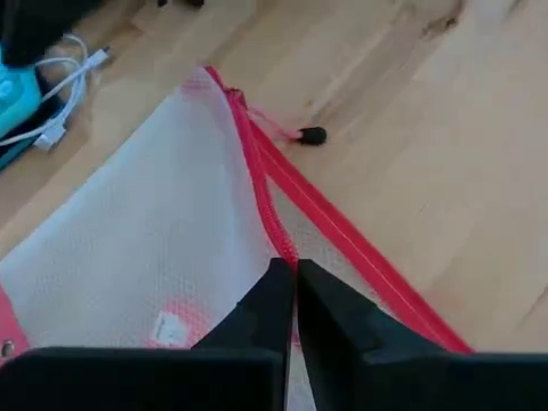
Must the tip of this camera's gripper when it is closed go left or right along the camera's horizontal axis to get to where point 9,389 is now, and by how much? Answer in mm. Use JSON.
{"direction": "left", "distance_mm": 28}

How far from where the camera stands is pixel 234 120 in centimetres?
26.1

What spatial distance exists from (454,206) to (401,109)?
0.07 meters

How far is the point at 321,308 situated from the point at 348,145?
7.75 inches

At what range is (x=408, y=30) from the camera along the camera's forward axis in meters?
0.28

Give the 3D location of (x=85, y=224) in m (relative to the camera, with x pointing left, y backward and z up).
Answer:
(0.137, -0.258, -0.014)

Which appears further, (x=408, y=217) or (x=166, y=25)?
(x=166, y=25)

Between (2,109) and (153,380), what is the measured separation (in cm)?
32.6

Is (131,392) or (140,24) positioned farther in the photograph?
(140,24)

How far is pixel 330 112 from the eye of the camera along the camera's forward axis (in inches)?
10.46

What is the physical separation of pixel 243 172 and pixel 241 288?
7.5cm

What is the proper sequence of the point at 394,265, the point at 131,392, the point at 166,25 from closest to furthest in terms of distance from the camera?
1. the point at 131,392
2. the point at 394,265
3. the point at 166,25

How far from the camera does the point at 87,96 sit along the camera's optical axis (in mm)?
312

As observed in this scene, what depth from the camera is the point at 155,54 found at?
31.5cm

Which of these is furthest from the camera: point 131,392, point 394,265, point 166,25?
point 166,25

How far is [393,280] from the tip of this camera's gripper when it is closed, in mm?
127

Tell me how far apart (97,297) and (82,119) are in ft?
0.52

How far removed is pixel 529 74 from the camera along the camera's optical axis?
0.25 m

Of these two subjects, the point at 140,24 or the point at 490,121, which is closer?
the point at 490,121

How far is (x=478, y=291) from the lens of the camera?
8.28 inches

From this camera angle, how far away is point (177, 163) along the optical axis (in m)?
0.26

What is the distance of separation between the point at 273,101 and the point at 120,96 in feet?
0.44

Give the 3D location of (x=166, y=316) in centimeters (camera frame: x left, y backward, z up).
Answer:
(6.7, -22.3, -6.9)

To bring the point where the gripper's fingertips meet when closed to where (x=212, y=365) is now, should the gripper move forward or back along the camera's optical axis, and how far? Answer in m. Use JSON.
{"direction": "back", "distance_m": 0.076}

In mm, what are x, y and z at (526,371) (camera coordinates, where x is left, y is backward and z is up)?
(-24, -37, -16)

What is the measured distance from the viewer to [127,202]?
25.8 cm

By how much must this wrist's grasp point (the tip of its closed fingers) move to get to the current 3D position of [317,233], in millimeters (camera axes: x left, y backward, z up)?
(-24, -122, 3)
